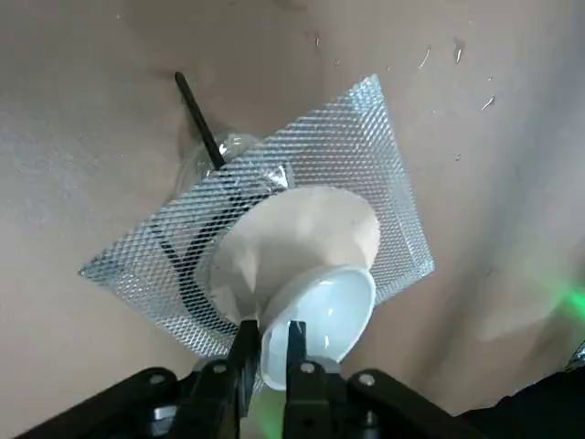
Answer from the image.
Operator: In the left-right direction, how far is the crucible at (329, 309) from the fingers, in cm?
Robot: right by 2.4
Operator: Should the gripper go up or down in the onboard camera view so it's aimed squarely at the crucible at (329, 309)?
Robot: up
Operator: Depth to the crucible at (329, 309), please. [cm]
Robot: 16.2
